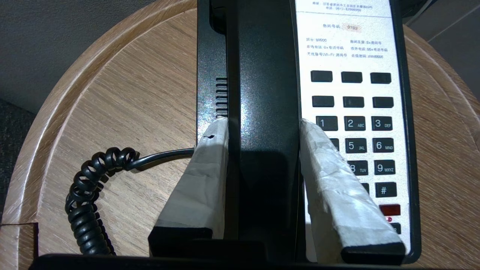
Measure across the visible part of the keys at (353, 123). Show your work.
Real span ≈ 1.5 cm
Edge pixels: (344, 123), (365, 123)
Apparent span = 365 - 344 = 21 px
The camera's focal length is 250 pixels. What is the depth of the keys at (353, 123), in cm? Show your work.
Distance = focal length · real span / apparent span = 250 · 1.5 / 21 = 17.9 cm
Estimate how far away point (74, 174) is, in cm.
17.8
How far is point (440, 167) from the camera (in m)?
0.22
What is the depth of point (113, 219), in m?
0.18
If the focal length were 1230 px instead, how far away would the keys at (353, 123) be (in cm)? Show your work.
Distance = focal length · real span / apparent span = 1230 · 1.5 / 21 = 87.9 cm
